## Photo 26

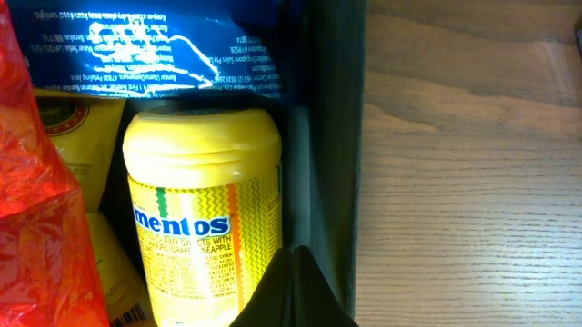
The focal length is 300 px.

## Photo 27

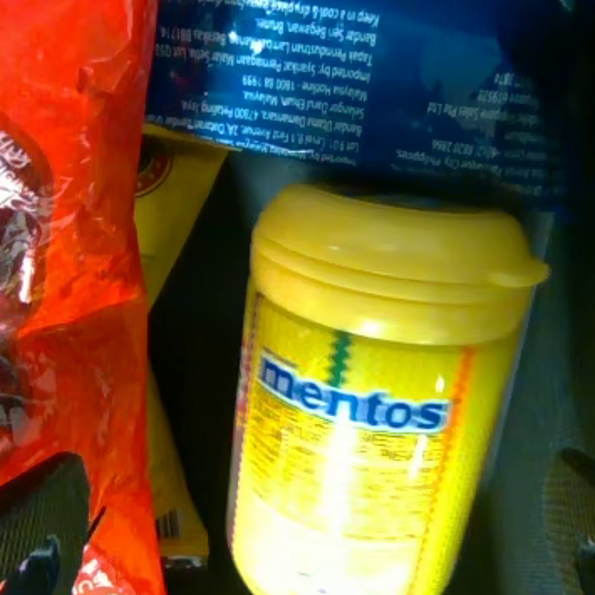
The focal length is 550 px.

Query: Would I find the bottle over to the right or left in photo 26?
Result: left
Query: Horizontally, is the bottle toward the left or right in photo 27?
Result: right
